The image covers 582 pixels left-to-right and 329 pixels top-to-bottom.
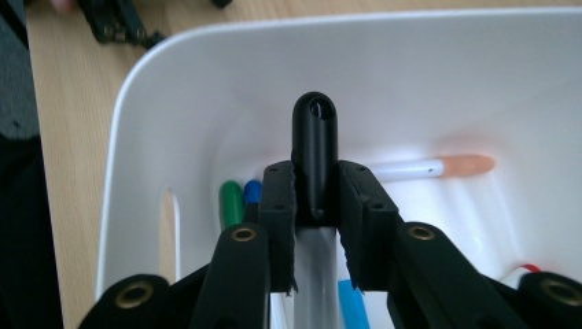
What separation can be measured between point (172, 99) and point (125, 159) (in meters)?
0.04

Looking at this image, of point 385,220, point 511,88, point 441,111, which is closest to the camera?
point 385,220

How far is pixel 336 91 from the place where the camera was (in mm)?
156

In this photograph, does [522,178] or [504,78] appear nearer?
[504,78]

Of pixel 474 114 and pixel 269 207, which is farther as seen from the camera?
pixel 474 114

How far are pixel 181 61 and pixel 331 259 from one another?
0.09 meters

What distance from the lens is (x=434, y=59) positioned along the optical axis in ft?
0.46

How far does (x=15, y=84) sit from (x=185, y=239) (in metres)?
1.15

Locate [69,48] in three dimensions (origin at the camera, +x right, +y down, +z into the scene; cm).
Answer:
(-20.0, -10.5, 26.7)

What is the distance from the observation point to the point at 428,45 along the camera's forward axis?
130 millimetres

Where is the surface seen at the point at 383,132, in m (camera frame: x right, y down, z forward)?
(0.067, -0.023, 0.214)

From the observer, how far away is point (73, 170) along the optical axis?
0.23 metres

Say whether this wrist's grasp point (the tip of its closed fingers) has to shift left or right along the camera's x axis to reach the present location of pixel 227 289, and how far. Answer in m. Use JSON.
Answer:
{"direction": "left", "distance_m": 0.020}

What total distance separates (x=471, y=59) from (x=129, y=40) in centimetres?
22.9

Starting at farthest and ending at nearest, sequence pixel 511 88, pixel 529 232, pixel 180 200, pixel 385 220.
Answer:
pixel 529 232
pixel 511 88
pixel 180 200
pixel 385 220

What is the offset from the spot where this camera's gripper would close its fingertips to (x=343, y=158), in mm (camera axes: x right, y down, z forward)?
(34, -12, 126)

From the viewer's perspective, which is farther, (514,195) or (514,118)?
(514,195)

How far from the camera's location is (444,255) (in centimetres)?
6.1

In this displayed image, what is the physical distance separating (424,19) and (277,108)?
0.266 feet

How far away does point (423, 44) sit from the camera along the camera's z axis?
0.422 ft

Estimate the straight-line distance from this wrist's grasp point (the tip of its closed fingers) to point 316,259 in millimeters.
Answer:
30

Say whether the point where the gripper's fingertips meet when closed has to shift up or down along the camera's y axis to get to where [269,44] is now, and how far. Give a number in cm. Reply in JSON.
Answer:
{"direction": "up", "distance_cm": 5.3}

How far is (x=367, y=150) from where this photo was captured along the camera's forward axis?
9.36 inches

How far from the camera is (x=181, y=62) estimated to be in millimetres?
111

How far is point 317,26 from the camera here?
11.1cm

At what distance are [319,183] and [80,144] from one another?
232 mm

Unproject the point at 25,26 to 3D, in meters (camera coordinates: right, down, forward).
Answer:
(-0.250, -0.130, 0.280)
